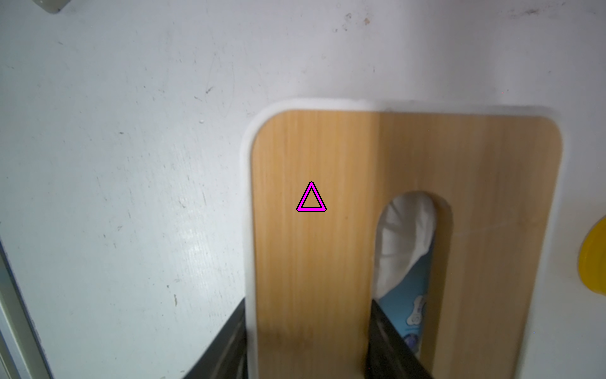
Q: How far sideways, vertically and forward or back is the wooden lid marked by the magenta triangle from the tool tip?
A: right by 0.2 cm / up by 5.3 cm / forward by 0.1 cm
